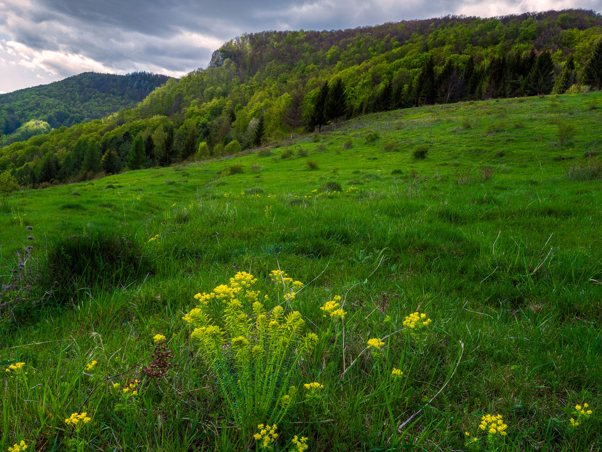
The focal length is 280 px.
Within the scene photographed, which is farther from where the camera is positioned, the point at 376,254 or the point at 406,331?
the point at 376,254

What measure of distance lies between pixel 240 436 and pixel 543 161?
19.9 meters

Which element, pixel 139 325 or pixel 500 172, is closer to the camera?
pixel 139 325

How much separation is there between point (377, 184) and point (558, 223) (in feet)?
25.2

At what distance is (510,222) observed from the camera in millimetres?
5322

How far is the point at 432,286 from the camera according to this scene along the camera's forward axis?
2934 millimetres

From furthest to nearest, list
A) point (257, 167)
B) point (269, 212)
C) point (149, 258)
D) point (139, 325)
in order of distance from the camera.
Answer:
point (257, 167), point (269, 212), point (149, 258), point (139, 325)

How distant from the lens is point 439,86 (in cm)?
6333

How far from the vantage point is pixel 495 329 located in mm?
2112

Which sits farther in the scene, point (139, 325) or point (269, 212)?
point (269, 212)

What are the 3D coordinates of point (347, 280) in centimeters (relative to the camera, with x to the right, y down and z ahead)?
(50, 58, 297)

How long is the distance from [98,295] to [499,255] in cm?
433

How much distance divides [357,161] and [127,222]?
17.8m

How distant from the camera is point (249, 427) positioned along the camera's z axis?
1175mm

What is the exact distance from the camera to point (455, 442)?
128 centimetres

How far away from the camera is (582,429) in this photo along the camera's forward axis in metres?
1.32

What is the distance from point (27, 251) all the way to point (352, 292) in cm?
332

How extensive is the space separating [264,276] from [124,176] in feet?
105

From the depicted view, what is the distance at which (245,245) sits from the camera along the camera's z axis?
13.5 ft

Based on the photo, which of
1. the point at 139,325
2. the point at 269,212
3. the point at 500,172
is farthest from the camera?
the point at 500,172

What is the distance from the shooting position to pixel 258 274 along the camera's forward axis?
10.2 ft

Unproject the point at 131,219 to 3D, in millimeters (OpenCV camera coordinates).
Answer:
(-5990, -245, 9866)

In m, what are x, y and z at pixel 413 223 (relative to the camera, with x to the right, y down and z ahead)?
(1.94, -0.04, 4.86)
